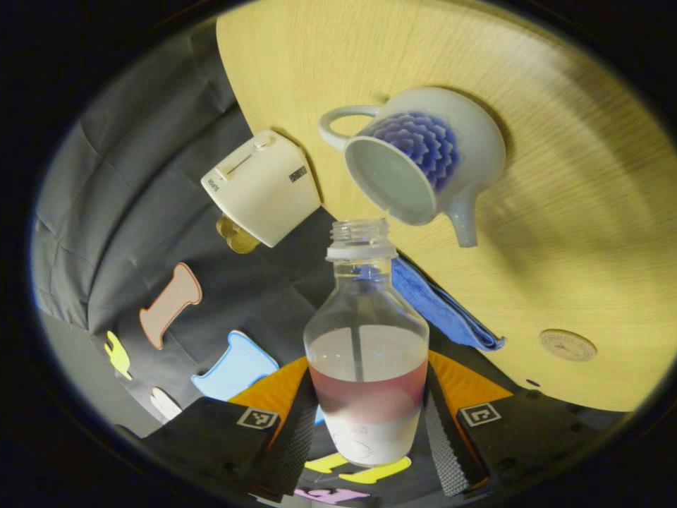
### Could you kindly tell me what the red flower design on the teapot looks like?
The flower design is actually blue, with many layered, pointed petals.

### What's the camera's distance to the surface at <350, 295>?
around 9.8 centimetres

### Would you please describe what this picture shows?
A gripper holds a clear open bottle near a pale teapot with a blue flower design, with a toaster, a blue cloth and a light wooden table also in view against dark fabric.

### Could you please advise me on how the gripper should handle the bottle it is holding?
Keep it upright and grip it gently but firmly, since its top is open and it could spill.

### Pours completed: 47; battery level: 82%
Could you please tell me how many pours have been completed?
47 pours

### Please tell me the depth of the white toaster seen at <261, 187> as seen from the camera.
around 32.9 centimetres

